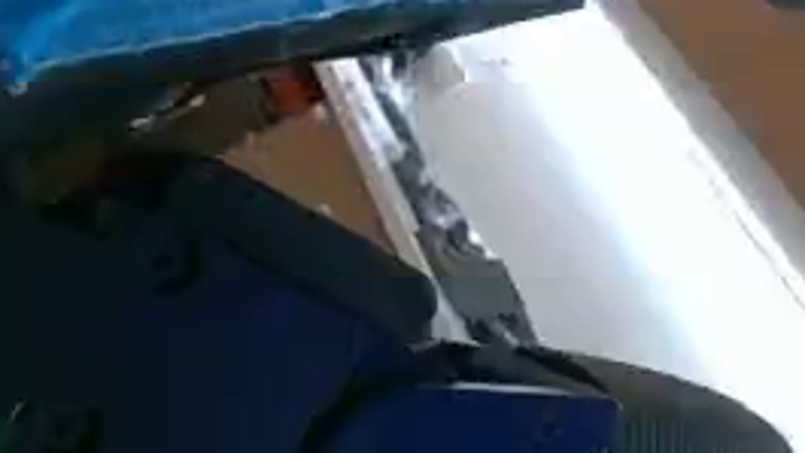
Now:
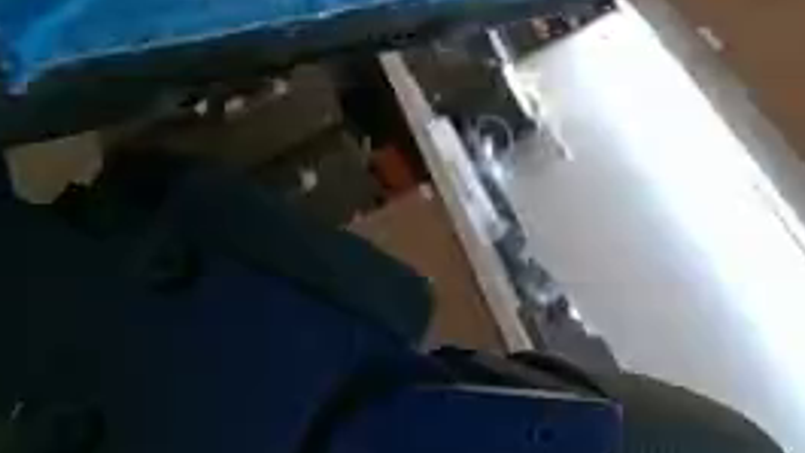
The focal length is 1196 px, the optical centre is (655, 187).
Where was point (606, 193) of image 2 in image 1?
[507, 115]
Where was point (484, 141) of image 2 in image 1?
[382, 61]
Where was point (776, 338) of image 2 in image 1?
[676, 263]
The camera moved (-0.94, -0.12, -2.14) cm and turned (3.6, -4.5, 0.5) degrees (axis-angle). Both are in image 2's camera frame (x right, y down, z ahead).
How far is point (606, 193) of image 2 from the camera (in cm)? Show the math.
Same point in image 1: (507, 115)
Lens distortion: small
Without the rotation = (507, 115) rotated by (-3.6, 4.5, -0.5) degrees = (602, 191)
Shift in x = 602 − 606 = -4 px, too small to triangulate
Estimated depth ≈ 293.7 cm
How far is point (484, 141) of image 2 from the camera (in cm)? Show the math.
Same point in image 1: (382, 61)
Lens distortion: small
Without the rotation = (382, 61) rotated by (-3.6, 4.5, -0.5) degrees = (480, 140)
Shift in x = 480 − 484 = -4 px, too small to triangulate
Estimated depth ≈ 314.0 cm
